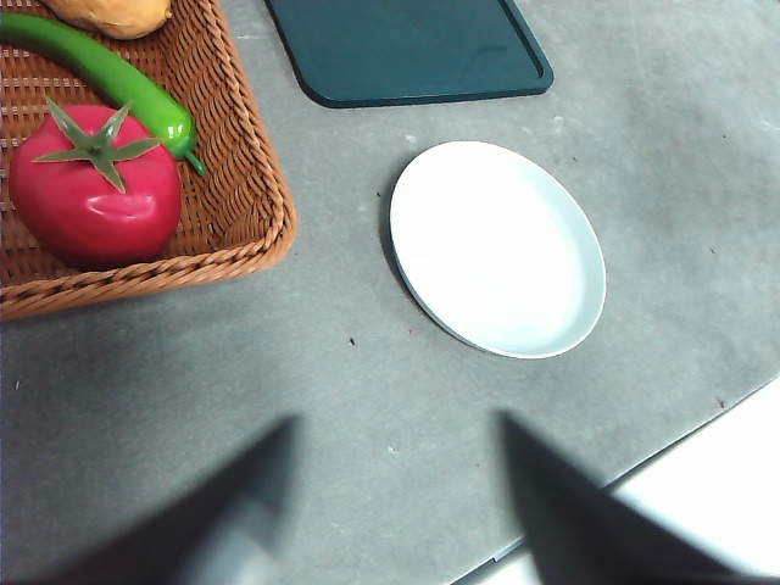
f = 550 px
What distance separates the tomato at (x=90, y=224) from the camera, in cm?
25 centimetres
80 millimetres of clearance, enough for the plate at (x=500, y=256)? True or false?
false
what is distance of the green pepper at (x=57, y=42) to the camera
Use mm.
329 millimetres
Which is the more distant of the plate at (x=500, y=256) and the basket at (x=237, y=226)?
the plate
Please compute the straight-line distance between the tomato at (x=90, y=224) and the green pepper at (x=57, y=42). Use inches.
6 inches
